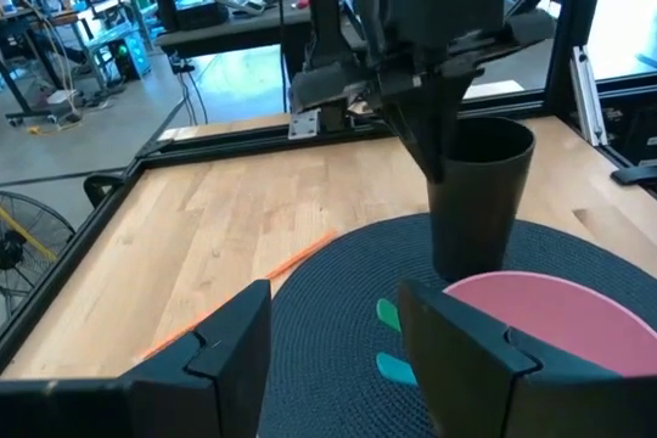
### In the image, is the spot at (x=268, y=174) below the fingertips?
no

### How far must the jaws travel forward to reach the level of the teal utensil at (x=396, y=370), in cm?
about 17.4 cm

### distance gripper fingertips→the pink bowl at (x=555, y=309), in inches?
about 10.6 in

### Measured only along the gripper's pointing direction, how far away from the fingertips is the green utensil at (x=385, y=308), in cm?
about 13.8 cm

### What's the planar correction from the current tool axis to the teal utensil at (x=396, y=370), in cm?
right: 7.4 cm, then down: 17.6 cm

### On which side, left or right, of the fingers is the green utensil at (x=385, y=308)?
right

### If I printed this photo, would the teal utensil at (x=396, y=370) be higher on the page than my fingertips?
no

